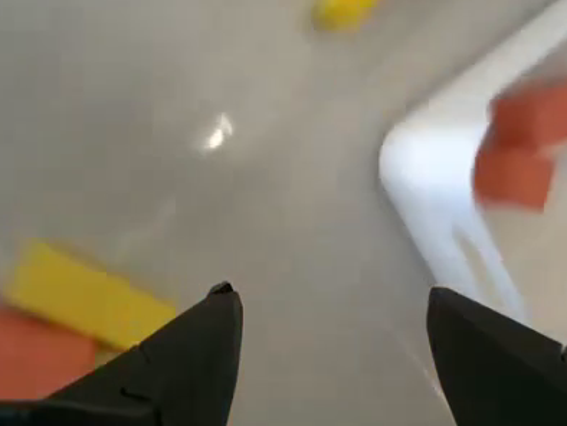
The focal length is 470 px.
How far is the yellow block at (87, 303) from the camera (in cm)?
18.5
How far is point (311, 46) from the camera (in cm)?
21.7
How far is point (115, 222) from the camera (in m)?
0.201
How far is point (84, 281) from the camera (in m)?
0.191
